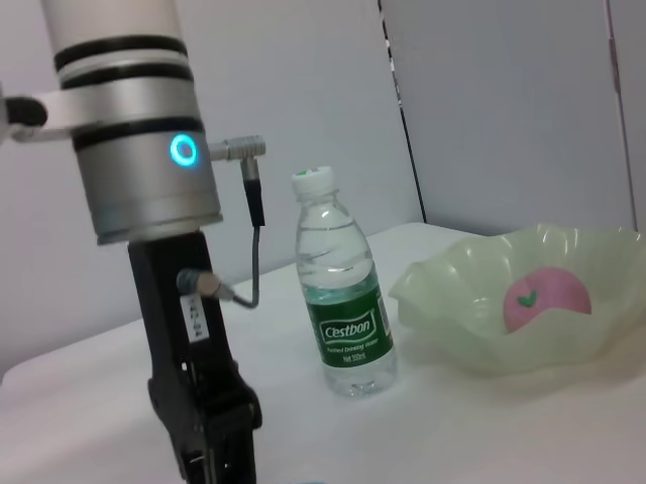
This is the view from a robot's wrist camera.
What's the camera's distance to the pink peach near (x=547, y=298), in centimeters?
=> 46.8 centimeters.
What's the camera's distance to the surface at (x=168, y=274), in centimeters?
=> 29.0 centimeters.
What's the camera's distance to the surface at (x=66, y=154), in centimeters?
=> 76.7 centimeters.
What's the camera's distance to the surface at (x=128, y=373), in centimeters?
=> 64.5 centimeters.
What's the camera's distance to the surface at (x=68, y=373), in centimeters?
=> 69.1 centimeters.
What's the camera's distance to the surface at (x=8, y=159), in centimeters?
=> 74.3 centimeters.
